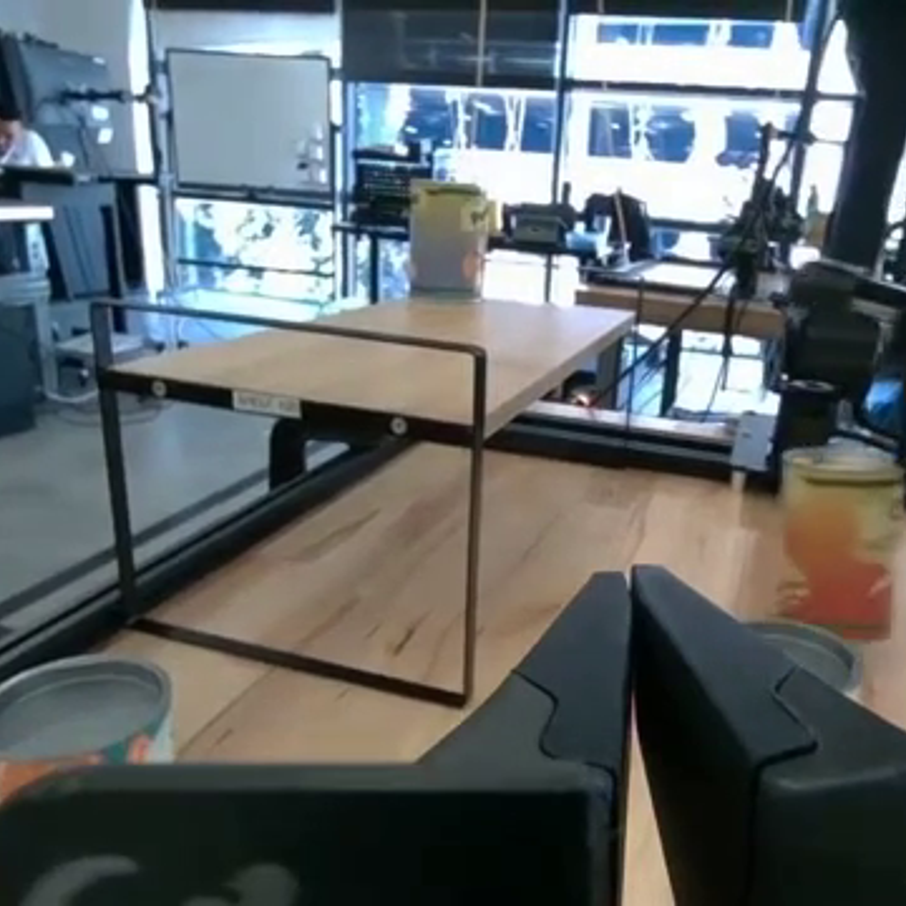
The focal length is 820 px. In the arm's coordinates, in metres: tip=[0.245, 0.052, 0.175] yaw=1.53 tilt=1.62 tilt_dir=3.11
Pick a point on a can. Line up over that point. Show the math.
Can: at (79, 713)
Going straight down, the gripper lands: below the picture
Offset right in the picture: about -0.180 m
Offset up in the picture: about 0.169 m
Picture right, in the arm's axes = (cos(yaw), sin(yaw)) = (cos(1.53), sin(1.53)) = (0.041, 0.999)
Picture up, in the arm's axes = (-sin(yaw), cos(yaw)) = (-0.999, 0.041)
Move = offset right * picture right + offset up * picture up = -0.180 * (0.041, 0.999) + 0.169 * (-0.999, 0.041) = (-0.176, -0.173) m
Target = tip + move = (0.245, 0.052) + (-0.176, -0.173) = (0.069, -0.121) m
Length of the move = sqrt((-0.176)^2 + (-0.173)^2) = 0.247 m
Lined up before the move (within 0.02 m)? 0.247 >= 0.02, so no
